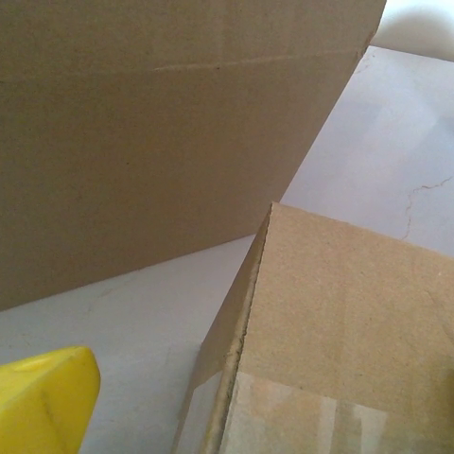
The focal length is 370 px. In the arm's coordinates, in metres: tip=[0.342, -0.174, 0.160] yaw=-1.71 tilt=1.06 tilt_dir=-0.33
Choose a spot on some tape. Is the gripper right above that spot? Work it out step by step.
Tape: pixel (284, 421)
Spot straight below the gripper: (281, 364)
Offset right in the picture ~ -0.003 m
Offset up in the picture ~ -0.015 m
Picture right, in the arm's axes = (cos(yaw), sin(yaw)) = (cos(-1.71), sin(-1.71)) = (-0.139, -0.990)
Picture up, in the arm's axes = (-sin(yaw), cos(yaw)) = (0.990, -0.139)
Move = offset right * picture right + offset up * picture up = -0.003 * (-0.139, -0.990) + (-0.015) * (0.990, -0.139) = (-0.014, 0.005) m
Goal = tip + move = (0.342, -0.174) + (-0.014, 0.005) = (0.328, -0.169) m
Length of the move = sqrt((-0.014)**2 + 0.005**2) = 0.015 m
Lined up (within 0.02 m)? 0.015 < 0.02, so yes
